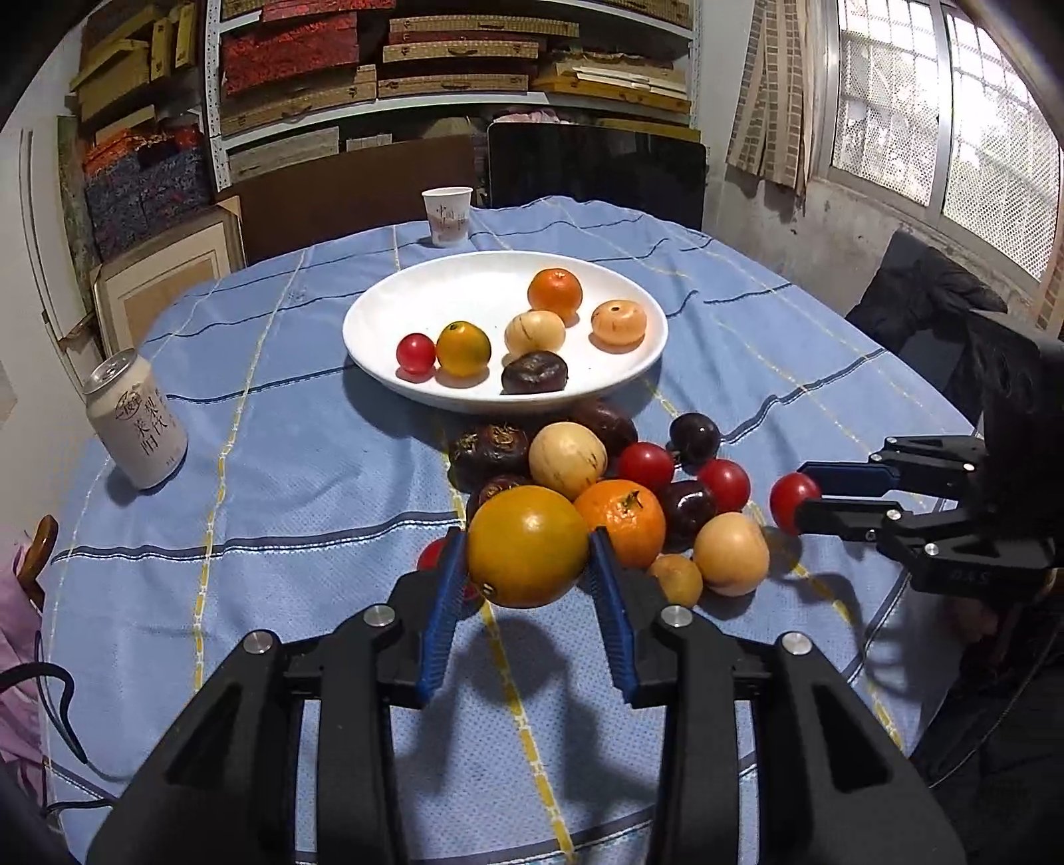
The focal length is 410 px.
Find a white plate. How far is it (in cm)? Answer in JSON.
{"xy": [372, 312], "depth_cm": 31.9}
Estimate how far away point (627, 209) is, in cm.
70.8
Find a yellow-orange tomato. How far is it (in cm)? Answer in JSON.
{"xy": [527, 545], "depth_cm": 10.6}
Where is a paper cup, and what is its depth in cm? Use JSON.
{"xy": [446, 217], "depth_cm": 50.5}
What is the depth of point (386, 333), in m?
0.315
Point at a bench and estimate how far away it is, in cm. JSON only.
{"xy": [266, 433], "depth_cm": 24.9}
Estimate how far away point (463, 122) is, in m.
1.131
